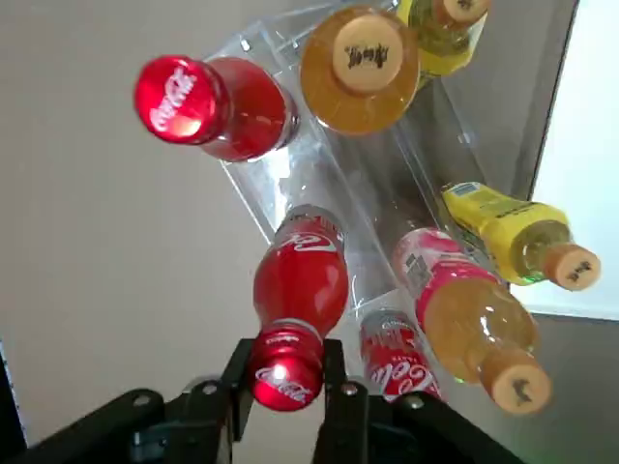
**Question:** Give me the range from the camera to the cola bottle seen at (296, 310). Reply in plain English.
**Answer:** That's 16.4 cm.

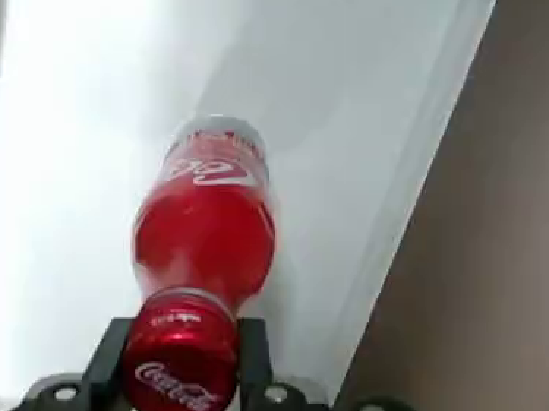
**Question:** Give me the range from the camera to the surface at (180, 326). Reply in plain English.
**Answer:** That's 13.4 cm.

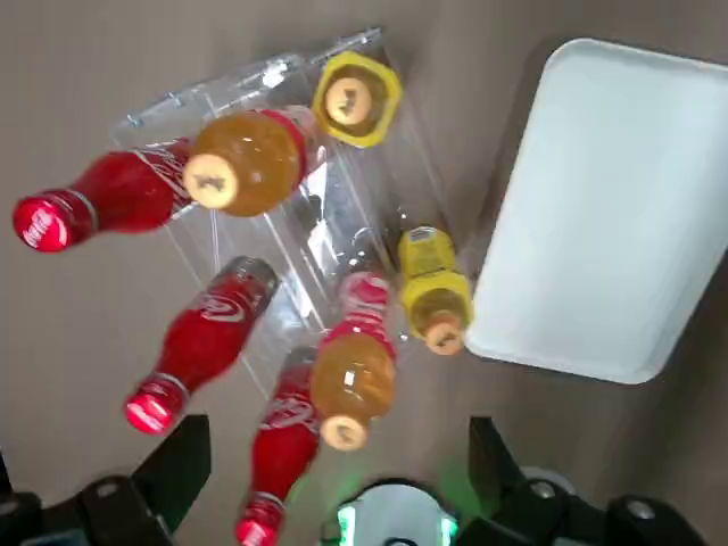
**Question:** Give me the range from the camera to the surface at (332, 425). Reply in plain English.
**Answer:** That's 29.0 cm.

